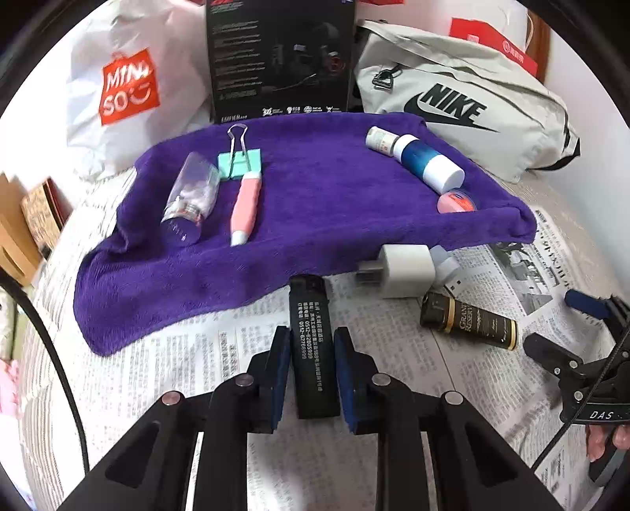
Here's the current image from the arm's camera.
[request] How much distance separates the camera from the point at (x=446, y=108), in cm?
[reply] 24.4
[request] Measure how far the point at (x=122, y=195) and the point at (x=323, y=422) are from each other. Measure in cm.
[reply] 30.9
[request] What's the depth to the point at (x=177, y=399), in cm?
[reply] 6.3
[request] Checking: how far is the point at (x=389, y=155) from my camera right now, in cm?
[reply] 24.1
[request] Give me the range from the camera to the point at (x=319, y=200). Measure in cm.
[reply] 19.0
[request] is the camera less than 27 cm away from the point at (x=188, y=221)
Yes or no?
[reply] yes
